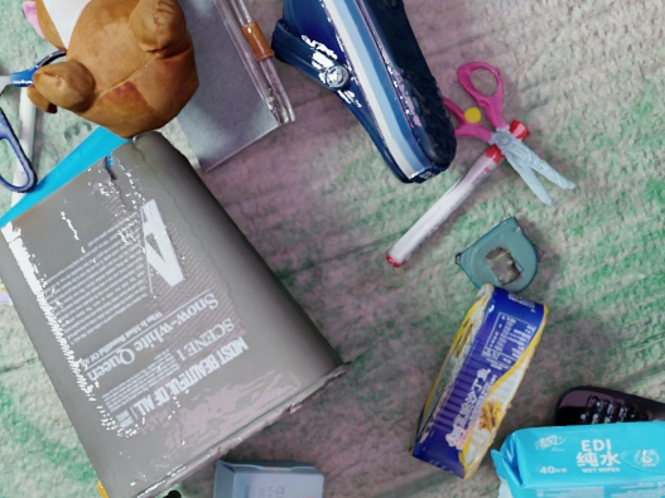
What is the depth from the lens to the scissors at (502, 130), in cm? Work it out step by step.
Opposite edges: (459, 66), (551, 204)
Physical size across the view ≈ 12.6 cm
Size in the image = sqrt((551 - 459)^2 + (204 - 66)^2) = 166 px
Focal length ≈ 1160 px
Depth = focal length * physical size / size in the image = 1160 * 12.6 / 166 = 88.0 cm
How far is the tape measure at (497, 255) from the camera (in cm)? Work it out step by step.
Opposite edges: (473, 284), (531, 241)
Physical size across the view ≈ 5.6 cm
Size in the image = sqrt((531 - 473)^2 + (284 - 241)^2) = 72 px
Depth = focal length * physical size / size in the image = 1160 * 5.6 / 72 = 90.2 cm
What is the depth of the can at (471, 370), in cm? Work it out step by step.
Opposite edges: (517, 294), (436, 467)
Physical size across the view ≈ 14.5 cm
Size in the image = sqrt((517 - 436)^2 + (467 - 294)^2) = 191 px
Depth = focal length * physical size / size in the image = 1160 * 14.5 / 191 = 88.1 cm
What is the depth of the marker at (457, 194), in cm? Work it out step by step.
Opposite edges: (524, 124), (389, 264)
Physical size across the view ≈ 15.1 cm
Size in the image = sqrt((524 - 389)^2 + (264 - 124)^2) = 194 px
Depth = focal length * physical size / size in the image = 1160 * 15.1 / 194 = 90.3 cm
